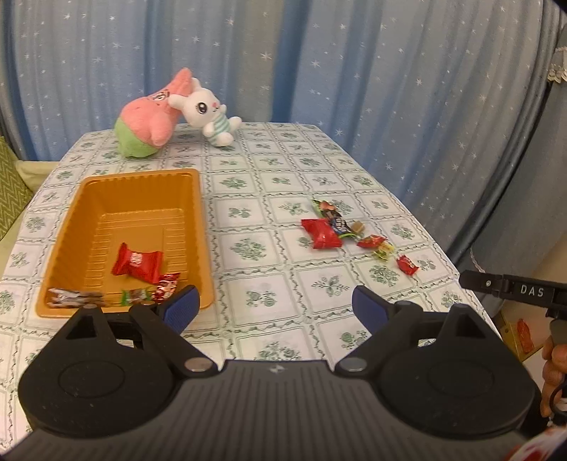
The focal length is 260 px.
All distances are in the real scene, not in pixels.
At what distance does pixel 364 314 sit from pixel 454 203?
1.345 metres

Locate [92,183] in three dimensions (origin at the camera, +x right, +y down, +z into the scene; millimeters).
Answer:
(-317, -69, 373)

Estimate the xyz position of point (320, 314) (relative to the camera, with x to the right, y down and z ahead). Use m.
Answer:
(0.057, 0.118, 0.329)

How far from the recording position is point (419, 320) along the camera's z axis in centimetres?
8.0

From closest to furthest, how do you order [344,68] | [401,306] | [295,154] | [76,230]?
[401,306]
[76,230]
[295,154]
[344,68]

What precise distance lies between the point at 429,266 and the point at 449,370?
44.1cm

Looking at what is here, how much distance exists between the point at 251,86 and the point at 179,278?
2.212 feet

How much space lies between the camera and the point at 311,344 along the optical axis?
29.5cm

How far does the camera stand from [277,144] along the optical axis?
70.5cm

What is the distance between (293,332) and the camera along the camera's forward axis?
30.5cm

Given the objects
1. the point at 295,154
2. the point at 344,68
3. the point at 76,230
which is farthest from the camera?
the point at 344,68

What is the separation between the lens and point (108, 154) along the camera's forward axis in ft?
1.852

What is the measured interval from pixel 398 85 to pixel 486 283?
2.903 ft

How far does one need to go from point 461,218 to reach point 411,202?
0.988 ft

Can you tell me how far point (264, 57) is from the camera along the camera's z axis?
0.697 m

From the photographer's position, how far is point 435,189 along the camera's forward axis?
115.9cm

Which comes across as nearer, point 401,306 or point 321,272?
point 401,306

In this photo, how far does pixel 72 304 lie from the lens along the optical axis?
0.672 ft

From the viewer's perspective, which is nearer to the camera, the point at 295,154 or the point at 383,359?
the point at 383,359

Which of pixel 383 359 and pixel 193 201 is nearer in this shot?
pixel 383 359

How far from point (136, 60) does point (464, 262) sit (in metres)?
1.774

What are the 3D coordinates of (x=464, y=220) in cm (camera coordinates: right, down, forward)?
(97.6, -1.9, 112.2)

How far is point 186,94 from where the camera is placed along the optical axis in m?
0.561
